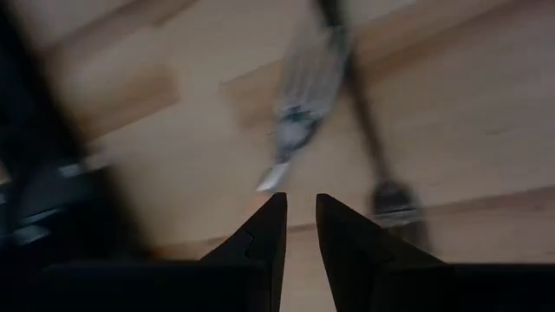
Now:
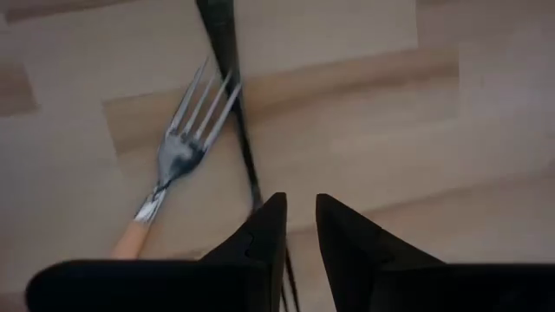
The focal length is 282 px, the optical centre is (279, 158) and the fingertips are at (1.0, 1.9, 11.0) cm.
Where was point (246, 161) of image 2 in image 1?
[365, 130]
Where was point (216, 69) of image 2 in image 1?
[322, 26]
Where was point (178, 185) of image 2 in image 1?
[297, 158]
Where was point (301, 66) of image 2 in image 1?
out of view
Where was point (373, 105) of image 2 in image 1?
out of view
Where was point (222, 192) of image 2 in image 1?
[343, 164]
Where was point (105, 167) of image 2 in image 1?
[231, 144]
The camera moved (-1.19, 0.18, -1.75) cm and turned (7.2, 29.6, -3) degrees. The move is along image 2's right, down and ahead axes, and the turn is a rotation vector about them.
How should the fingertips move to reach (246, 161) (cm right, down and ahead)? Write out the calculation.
In image 1: (365, 130)
Lens distortion: small
Without the rotation = (365, 130) rotated by (-7.2, -29.6, 3) degrees = (216, 167)
Shift in x = 216 - 246 = -30 px
Pixels from centre = 216 - 279 = -63 px
Depth = (focal length · move right - pixels from centre · move ahead) / shift = (282 · (-1.19) - (-63) · (-1.75)) / (-30) = (-335.58 - 110.25) / (-30) = -445.83 / (-30) = 14.9 cm
Right of the camera = (x - centre x) · depth / focal length = (246 - 279) · 14.9 / 282 = -1.7 cm
Down from the camera = (y - centre y) · depth / focal length = (161 - 158) · 14.9 / 282 = 0.2 cm
Offset = (right, down, depth) - fingertips = (-1.7, 0.2, 14.9) - (1.0, 1.9, 11.0) = (-2.7, -1.7, 3.9) cm
Between the fingers? no
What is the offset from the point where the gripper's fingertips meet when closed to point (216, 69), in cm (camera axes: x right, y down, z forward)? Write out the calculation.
In image 1: (322, 26)
Lens distortion: small
Without the rotation = (322, 26) rotated by (-7.2, -29.6, 3) degrees = (179, 61)
Shift in x = 179 - 216 = -37 px
Pixels from centre = 179 - 279 = -100 px
Depth = (focal length · move right - pixels from centre · move ahead) / shift = (282 · (-1.19) - (-100) · (-1.75)) / (-37) = (-335.58 - 175) / (-37) = -510.58 / (-37) = 13.8 cm
Right of the camera = (x - centre x) · depth / focal length = (216 - 279) · 13.8 / 282 = -3.1 cm
Down from the camera = (y - centre y) · depth / focal length = (69 - 158) · 13.8 / 282 = -4.4 cm
Offset = (right, down, depth) - fingertips = (-3.1, -4.4, 13.8) - (1.0, 1.9, 11.0) = (-4.1, -6.3, 2.8) cm
Between the fingers? no
